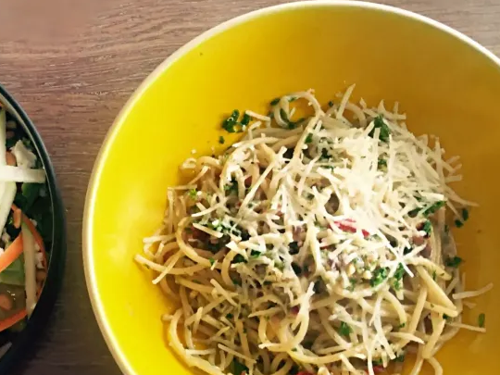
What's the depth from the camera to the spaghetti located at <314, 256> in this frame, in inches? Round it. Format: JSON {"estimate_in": 18}
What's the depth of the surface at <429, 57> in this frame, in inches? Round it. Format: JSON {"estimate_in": 18}
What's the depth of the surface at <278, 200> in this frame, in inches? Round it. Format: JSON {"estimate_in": 18}
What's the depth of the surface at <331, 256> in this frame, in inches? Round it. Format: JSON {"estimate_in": 18}
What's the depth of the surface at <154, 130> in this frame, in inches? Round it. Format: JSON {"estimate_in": 19}
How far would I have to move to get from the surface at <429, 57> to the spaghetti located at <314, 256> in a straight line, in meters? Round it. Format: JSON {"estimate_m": 0.11}
